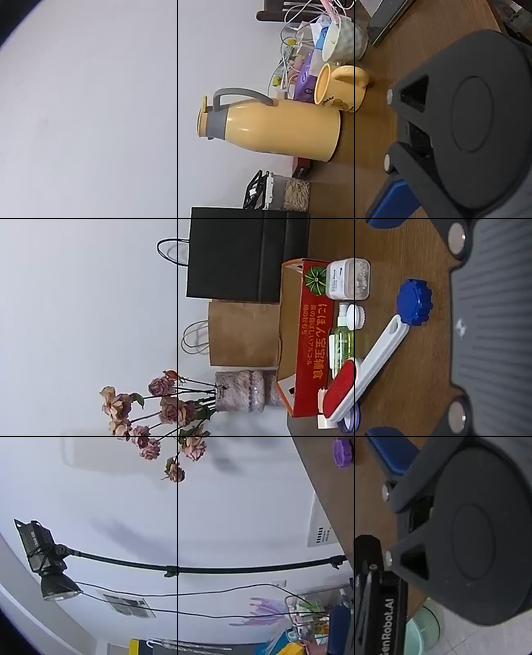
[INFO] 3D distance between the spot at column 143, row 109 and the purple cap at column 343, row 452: 1142 mm
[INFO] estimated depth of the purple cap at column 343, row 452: 485 mm
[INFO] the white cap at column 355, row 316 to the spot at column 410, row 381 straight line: 159 mm
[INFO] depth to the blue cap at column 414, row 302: 317 mm
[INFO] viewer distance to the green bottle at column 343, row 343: 502 mm
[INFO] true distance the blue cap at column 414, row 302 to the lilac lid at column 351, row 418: 242 mm
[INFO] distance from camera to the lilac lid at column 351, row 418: 478 mm
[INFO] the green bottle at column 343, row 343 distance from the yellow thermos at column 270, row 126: 476 mm
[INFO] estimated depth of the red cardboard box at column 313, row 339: 613 mm
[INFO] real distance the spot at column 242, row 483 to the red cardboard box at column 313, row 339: 799 mm
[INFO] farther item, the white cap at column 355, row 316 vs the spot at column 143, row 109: The spot at column 143, row 109
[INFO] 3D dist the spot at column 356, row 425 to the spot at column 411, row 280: 262 mm
